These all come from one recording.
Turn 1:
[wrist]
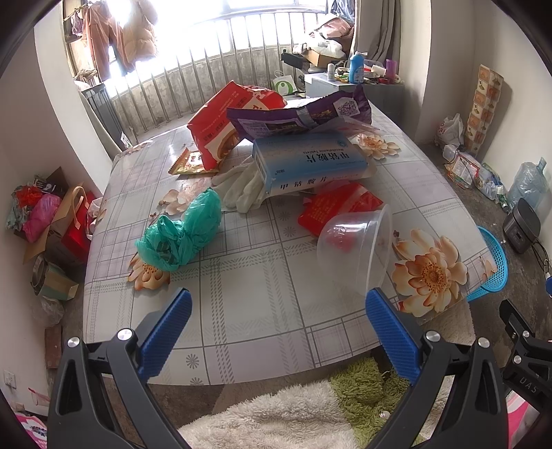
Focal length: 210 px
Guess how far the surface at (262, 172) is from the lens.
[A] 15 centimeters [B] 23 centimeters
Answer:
[B] 23 centimeters
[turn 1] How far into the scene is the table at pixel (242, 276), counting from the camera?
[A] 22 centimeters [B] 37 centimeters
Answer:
[A] 22 centimeters
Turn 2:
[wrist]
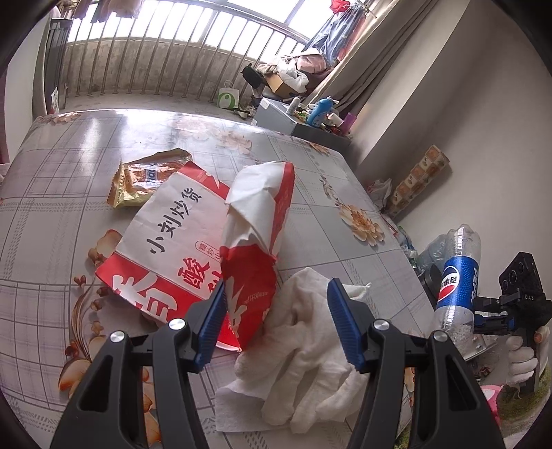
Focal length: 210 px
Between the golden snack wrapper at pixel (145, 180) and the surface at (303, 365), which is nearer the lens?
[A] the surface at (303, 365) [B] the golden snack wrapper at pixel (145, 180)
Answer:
[A] the surface at (303, 365)
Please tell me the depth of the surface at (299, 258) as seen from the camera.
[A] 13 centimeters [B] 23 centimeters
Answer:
[B] 23 centimeters
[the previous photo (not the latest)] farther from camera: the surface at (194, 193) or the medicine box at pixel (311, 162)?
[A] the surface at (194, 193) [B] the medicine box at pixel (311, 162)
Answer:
[A] the surface at (194, 193)
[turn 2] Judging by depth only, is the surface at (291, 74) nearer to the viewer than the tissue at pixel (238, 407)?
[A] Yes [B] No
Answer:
[B] No
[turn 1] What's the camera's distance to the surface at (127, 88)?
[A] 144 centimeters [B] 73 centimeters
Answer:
[A] 144 centimeters
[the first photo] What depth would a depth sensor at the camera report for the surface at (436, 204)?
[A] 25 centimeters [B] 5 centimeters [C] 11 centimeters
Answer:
[A] 25 centimeters
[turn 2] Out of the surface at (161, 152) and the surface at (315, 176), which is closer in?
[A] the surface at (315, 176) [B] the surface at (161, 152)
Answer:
[B] the surface at (161, 152)
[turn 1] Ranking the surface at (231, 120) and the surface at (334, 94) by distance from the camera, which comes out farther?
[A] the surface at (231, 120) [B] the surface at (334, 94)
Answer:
[A] the surface at (231, 120)
